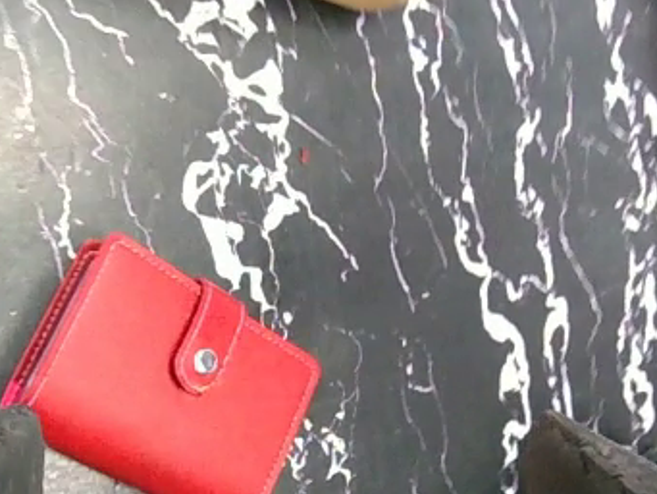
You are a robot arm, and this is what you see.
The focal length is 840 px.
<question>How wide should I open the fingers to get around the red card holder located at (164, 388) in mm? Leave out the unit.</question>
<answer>105</answer>
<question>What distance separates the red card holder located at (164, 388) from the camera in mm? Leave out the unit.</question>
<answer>297</answer>
